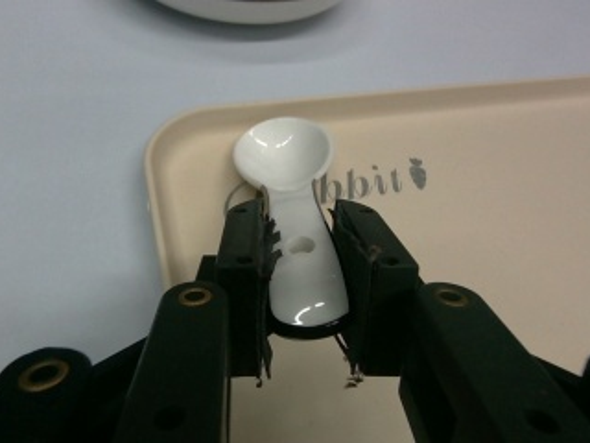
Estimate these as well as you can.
Query: hey which is further back, the spot at pixel (x=6, y=152) or the spot at pixel (x=231, y=58)
A: the spot at pixel (x=6, y=152)
B: the spot at pixel (x=231, y=58)
Result: B: the spot at pixel (x=231, y=58)
Query: Identify the one closer to the camera: the spot at pixel (x=69, y=346) or the spot at pixel (x=63, y=89).
A: the spot at pixel (x=69, y=346)
B: the spot at pixel (x=63, y=89)
Result: A: the spot at pixel (x=69, y=346)
Query: Checking: how far is the spot at pixel (x=118, y=312) from my camera right now?
A: 28.8 cm
B: 13.6 cm
Result: B: 13.6 cm
Query: So how far away from us is the spot at pixel (x=417, y=52) in this picture?
A: 14.6 cm
B: 51.8 cm
C: 27.5 cm
D: 7.8 cm
Result: C: 27.5 cm
Query: Range to the spot at pixel (x=2, y=200)?
A: 24.7 cm
B: 9.4 cm
C: 15.3 cm
D: 5.8 cm
Result: C: 15.3 cm
